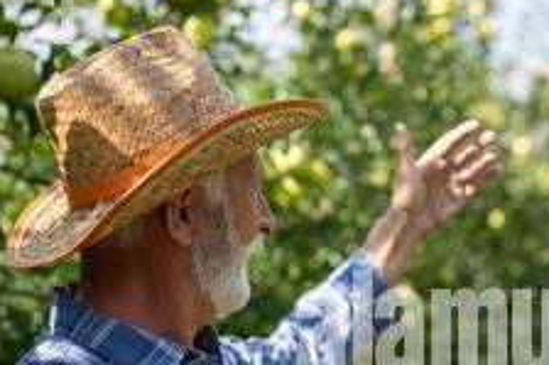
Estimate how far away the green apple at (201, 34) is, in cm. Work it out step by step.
Edges: (187, 17), (213, 42)
Physical span ≈ 7.1 cm
Span in pixels = sqrt((213 - 187)^2 + (42 - 17)^2) = 36 px
Focal length ≈ 1260 px
Depth = focal length * physical span / span in pixels = 1260 * 7.1 / 36 = 248.5 cm
